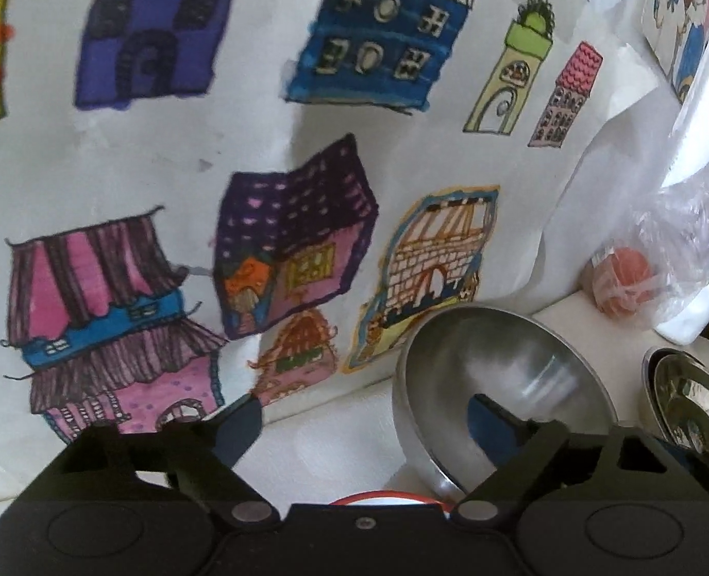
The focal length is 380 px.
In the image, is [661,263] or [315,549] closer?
[315,549]

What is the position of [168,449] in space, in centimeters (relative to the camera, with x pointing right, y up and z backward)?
(-4.4, -3.8, -7.8)

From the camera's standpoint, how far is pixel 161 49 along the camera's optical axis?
6.4 centimetres

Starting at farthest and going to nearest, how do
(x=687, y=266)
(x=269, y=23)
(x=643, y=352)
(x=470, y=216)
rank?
1. (x=643, y=352)
2. (x=687, y=266)
3. (x=470, y=216)
4. (x=269, y=23)

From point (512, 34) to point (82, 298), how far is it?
16.8 cm

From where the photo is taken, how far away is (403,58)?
10.0 centimetres

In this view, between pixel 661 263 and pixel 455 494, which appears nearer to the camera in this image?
pixel 455 494

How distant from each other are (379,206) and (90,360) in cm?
11.4

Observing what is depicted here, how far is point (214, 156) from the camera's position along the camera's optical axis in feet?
0.29

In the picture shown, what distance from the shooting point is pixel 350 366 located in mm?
191

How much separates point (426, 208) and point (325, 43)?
0.273 ft

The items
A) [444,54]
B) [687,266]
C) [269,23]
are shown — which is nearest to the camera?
[269,23]

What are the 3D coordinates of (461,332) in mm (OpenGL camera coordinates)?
(57, -23, -198)

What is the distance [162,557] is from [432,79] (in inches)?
5.45

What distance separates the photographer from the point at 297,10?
2.92 inches

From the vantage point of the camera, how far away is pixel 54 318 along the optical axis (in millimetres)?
86

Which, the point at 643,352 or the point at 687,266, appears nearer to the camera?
the point at 687,266

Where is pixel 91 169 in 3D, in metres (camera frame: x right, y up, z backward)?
(-0.061, 0.028, -0.072)

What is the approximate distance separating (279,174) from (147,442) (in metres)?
0.08

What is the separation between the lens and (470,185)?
0.520 feet

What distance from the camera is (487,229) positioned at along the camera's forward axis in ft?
0.63

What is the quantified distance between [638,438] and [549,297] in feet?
0.90

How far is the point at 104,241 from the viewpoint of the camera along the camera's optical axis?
8.5 centimetres
